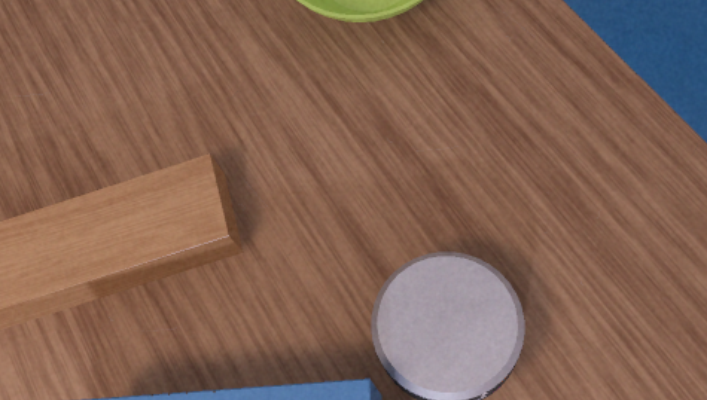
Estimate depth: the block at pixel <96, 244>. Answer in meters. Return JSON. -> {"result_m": 0.449}
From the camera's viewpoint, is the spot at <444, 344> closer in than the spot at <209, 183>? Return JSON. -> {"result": true}
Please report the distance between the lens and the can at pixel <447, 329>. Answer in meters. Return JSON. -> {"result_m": 0.396}
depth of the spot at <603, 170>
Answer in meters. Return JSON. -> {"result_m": 0.457}
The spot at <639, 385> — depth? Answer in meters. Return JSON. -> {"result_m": 0.405}
